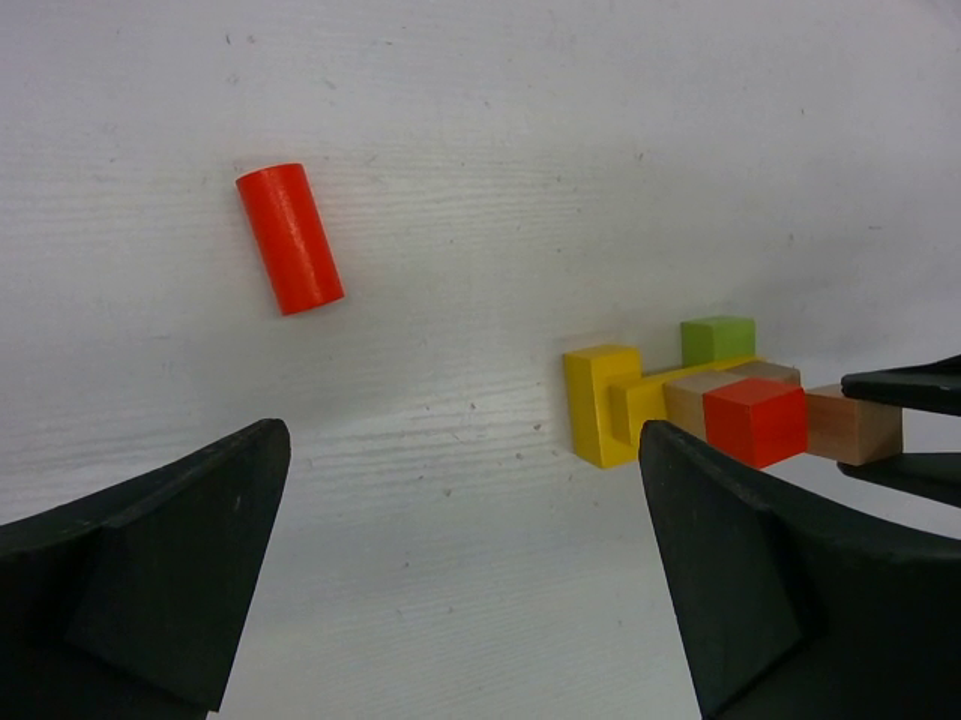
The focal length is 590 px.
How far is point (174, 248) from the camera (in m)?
0.211
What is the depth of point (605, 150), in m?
0.267
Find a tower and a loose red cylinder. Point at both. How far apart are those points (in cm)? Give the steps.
Tower: pixel (707, 405), depth ≈ 22.2 cm
Loose red cylinder: pixel (290, 239), depth ≈ 20.6 cm
Offset across the image ≈ 16.5 cm
Depth offset = 22.2 - 20.6 = 1.6 cm
Distance = √(offset across the image² + depth offset²) = √(16.5² + 1.6²) = 16.6 cm
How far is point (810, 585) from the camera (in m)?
0.073
